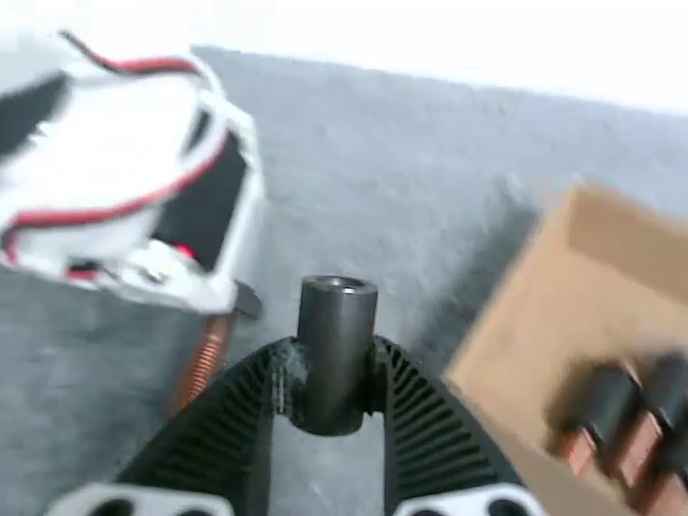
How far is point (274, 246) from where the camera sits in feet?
0.875

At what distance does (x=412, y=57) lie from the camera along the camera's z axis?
16.18 inches

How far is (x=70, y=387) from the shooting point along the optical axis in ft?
0.661

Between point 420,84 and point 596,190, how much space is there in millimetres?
201

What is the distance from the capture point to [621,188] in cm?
32.7

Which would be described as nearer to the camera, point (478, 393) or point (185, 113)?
point (185, 113)

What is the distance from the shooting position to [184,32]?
16.81 inches

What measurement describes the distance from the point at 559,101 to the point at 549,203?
14.2 centimetres

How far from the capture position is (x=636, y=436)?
0.191 metres

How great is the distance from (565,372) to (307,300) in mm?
156

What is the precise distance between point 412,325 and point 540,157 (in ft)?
0.601

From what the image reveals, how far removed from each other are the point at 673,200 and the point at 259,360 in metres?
0.319

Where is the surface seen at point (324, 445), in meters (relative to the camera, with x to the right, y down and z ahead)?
(-0.013, 0.074, 0.192)

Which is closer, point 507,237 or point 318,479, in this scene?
point 318,479

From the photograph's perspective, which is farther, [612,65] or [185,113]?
[612,65]

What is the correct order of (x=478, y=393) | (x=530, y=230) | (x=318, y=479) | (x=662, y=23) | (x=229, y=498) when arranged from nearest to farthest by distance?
1. (x=229, y=498)
2. (x=318, y=479)
3. (x=478, y=393)
4. (x=530, y=230)
5. (x=662, y=23)

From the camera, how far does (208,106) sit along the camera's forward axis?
0.112 m

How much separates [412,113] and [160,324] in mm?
247

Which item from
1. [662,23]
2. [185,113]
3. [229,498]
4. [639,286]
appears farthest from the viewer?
[662,23]

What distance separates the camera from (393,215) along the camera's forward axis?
0.956 ft

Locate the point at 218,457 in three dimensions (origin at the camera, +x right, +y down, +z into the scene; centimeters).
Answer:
(-2.4, 3.4, 8.3)

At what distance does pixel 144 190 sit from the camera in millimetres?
98

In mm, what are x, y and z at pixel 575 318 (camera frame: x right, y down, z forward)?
(110, 30, 244)
